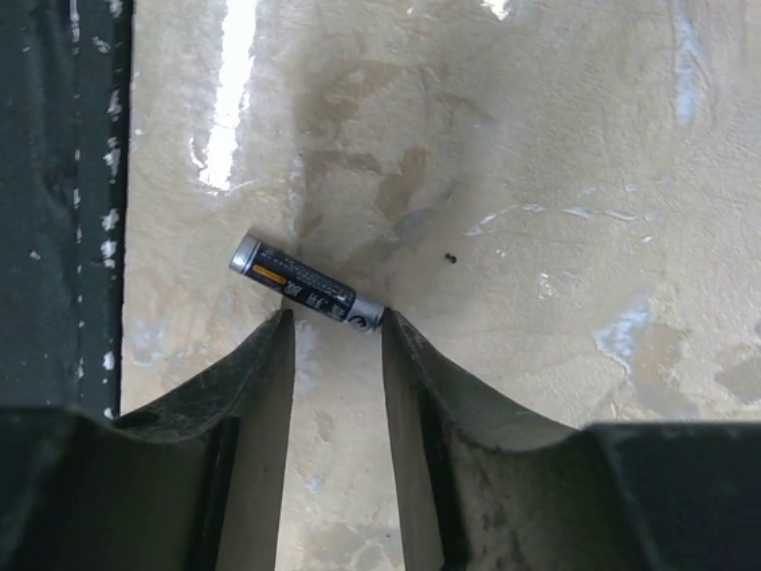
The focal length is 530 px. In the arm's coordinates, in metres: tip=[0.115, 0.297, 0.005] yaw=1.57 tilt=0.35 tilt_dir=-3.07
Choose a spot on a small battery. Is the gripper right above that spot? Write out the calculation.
Small battery: at (267, 265)
Going straight down, the gripper lands at: (337, 320)
Gap right in the image ≈ -0.018 m
Gap up in the image ≈ 0.019 m
Image right, in the arm's axes = (cos(yaw), sin(yaw)) = (cos(1.57), sin(1.57)) = (0.001, 1.000)
Image up, in the arm's axes = (-sin(yaw), cos(yaw)) = (-1.000, 0.001)
Move = gap right × image right + gap up × image up = -0.018 × (0.001, 1.000) + 0.019 × (-1.000, 0.001) = (-0.019, -0.018) m
Goal = tip + move = (0.115, 0.297) + (-0.019, -0.018) = (0.096, 0.279) m
Length of the move = √((-0.019)² + (-0.018)²) = 0.026 m
Lined up (within 0.02 m)? 0.026 ≥ 0.02, so no
